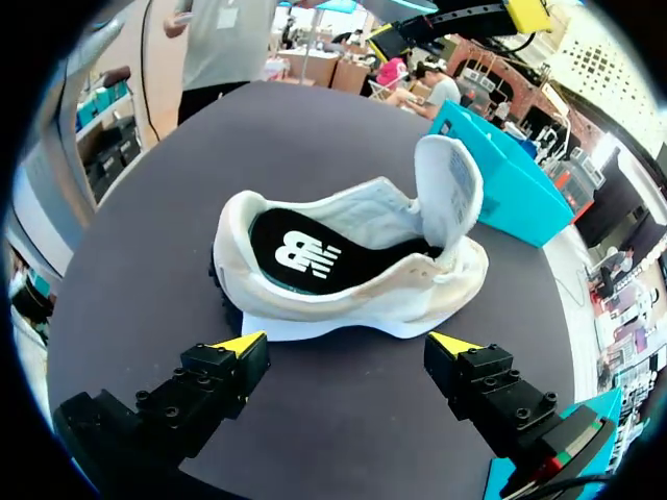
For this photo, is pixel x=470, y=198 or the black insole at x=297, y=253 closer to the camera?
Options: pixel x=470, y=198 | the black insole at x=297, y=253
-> pixel x=470, y=198
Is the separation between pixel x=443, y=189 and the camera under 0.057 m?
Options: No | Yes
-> No
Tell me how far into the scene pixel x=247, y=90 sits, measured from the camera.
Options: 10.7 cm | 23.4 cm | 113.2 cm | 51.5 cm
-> 51.5 cm
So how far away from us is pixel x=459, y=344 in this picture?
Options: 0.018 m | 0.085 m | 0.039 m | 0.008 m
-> 0.085 m
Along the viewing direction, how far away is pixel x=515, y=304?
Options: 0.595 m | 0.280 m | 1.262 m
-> 0.280 m
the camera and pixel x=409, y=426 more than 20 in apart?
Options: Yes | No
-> No
